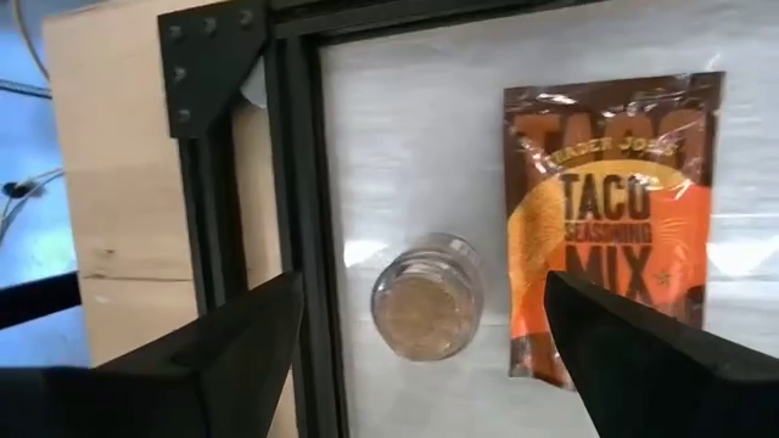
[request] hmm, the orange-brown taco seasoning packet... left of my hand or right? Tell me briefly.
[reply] Right.
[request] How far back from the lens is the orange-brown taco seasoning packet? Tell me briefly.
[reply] It's about 158 mm away.
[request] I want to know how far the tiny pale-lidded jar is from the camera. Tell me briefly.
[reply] Somewhere near 135 mm.
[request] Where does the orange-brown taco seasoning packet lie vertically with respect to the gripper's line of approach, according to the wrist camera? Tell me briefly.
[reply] It's 2 mm up.
